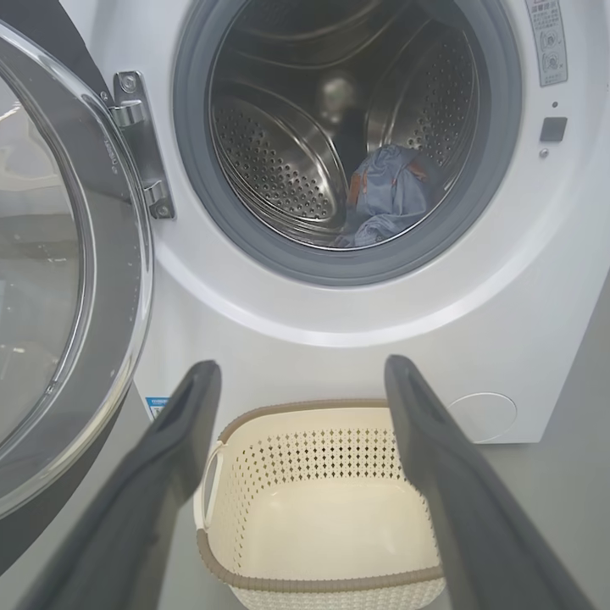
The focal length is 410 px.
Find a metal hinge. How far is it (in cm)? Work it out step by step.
Location: (142, 143)
Edges: (121, 72), (156, 218)
Size in the image = sqrt((156 - 121)^2 + (218 - 72)^2) = 150 px
Physical size: about 13.4 cm
Depth = focal length * physical size / size in the image = 410 * 13.4 / 150 = 36.6 cm
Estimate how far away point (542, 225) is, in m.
0.420
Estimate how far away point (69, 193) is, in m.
0.286
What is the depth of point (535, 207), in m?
0.414
